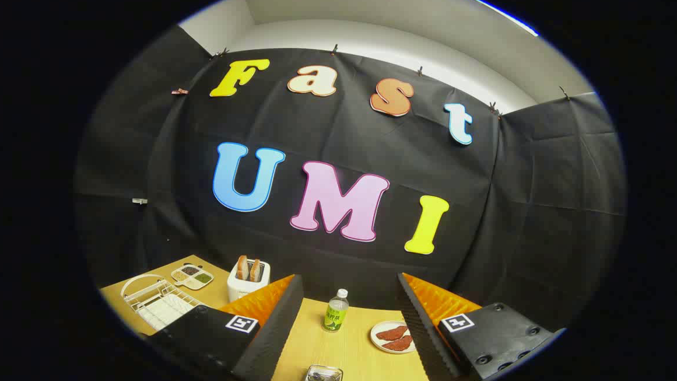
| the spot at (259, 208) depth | 727 mm |
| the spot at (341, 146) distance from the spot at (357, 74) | 447 mm |
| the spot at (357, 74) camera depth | 764 mm |
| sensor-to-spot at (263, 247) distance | 723 mm |
